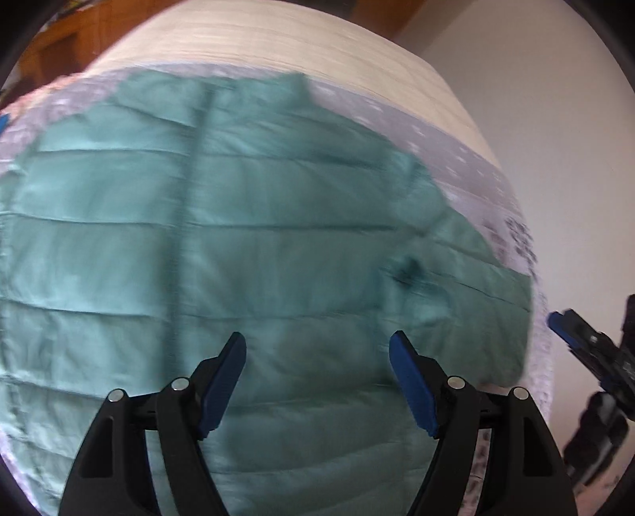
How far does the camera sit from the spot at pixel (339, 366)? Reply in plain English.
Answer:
The distance from the camera to the spot at pixel (339, 366) is 13 cm.
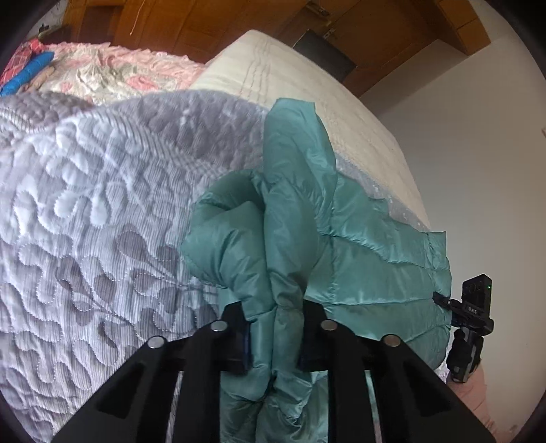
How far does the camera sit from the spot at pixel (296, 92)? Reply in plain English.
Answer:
The distance from the camera to the spot at pixel (296, 92) is 38 cm.
